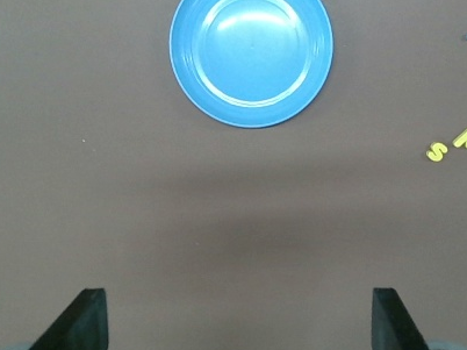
(1) The blue plate at pixel [251, 38] within 82 centimetres of the fingers' ends? (yes/no)
Solution: yes
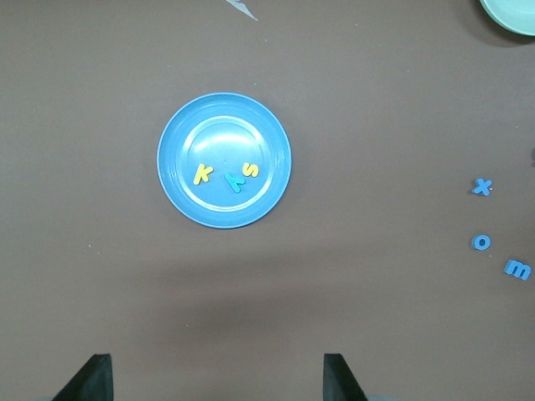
(2) The blue plate at pixel [223, 156] within 80 centimetres of the fingers' ends? (yes/no)
Solution: yes
